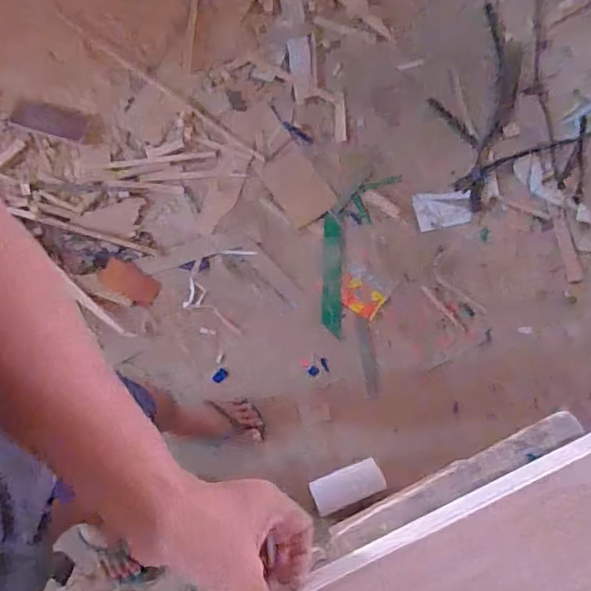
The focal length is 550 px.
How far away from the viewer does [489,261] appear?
1.383 metres

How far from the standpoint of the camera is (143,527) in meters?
0.339

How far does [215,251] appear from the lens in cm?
137.0

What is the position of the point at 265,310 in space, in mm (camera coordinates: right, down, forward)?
(-75, 37, 1365)

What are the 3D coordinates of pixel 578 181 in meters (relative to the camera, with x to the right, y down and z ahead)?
(0.728, -0.294, 1.399)

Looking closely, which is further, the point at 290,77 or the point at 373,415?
the point at 290,77

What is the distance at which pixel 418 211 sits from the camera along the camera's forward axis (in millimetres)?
1409

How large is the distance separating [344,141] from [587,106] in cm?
64.9

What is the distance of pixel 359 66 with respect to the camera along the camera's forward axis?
61.00 inches

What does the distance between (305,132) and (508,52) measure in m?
0.612

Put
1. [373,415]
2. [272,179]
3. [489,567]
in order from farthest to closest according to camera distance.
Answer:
[272,179]
[373,415]
[489,567]

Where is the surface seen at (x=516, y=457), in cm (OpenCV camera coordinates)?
(19.1, 14.0, 46.7)

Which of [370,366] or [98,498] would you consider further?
[370,366]

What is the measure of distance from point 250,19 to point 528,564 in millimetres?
1565

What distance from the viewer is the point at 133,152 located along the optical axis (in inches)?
55.63

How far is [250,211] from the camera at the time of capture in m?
1.408

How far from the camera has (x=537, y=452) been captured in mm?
464

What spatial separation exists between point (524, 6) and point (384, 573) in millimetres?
1606

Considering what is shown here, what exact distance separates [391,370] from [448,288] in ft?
0.851

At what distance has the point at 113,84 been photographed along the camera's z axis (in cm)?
143.3

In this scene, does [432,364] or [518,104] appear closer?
[432,364]

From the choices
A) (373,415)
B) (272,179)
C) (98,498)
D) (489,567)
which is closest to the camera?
(98,498)

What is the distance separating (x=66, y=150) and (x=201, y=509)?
1.296m
